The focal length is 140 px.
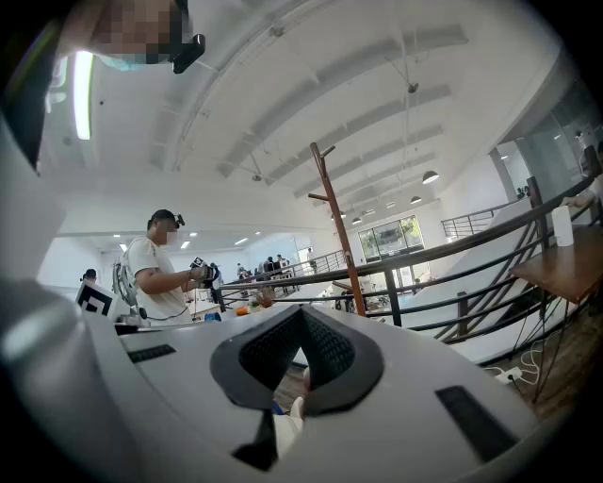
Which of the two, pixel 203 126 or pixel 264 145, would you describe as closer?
pixel 203 126

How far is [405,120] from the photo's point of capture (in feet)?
7.986

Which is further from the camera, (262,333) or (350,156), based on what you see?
(350,156)

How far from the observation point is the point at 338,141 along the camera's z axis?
121.72 inches

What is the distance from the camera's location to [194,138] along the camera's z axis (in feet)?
5.898

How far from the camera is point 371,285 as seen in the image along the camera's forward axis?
262.81 inches

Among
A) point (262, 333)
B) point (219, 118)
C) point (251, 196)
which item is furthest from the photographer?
point (251, 196)

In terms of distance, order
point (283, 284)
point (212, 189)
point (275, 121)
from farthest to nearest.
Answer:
1. point (212, 189)
2. point (275, 121)
3. point (283, 284)

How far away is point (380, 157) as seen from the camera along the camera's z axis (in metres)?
3.732

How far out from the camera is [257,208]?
4585 millimetres

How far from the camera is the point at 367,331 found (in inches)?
2.45

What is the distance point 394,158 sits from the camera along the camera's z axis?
3.884 m

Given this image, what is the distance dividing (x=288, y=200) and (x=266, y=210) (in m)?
1.119

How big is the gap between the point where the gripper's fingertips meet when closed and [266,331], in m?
0.043

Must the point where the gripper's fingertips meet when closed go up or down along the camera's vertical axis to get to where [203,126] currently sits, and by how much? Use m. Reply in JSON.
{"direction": "up", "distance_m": 1.848}

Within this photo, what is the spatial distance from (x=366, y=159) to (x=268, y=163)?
302.2cm

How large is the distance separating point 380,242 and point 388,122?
17.057 ft

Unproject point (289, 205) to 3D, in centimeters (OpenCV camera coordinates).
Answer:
(-47.5, -125.4, 547.4)

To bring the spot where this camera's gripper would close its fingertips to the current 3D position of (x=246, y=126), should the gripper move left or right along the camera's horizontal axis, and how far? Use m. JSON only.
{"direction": "left", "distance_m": 1.034}

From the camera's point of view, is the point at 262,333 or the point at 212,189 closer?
the point at 262,333

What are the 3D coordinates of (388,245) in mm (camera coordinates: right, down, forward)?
(4128, 409, 6150)

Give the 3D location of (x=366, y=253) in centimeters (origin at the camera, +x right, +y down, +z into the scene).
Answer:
(328.9, 81.5, 678.7)

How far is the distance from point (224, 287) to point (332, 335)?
2.779 metres

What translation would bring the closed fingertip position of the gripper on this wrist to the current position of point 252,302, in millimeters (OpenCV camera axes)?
(-458, 568, 1140)

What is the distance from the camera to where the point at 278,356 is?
7.2 cm

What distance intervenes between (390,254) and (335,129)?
5.759 m
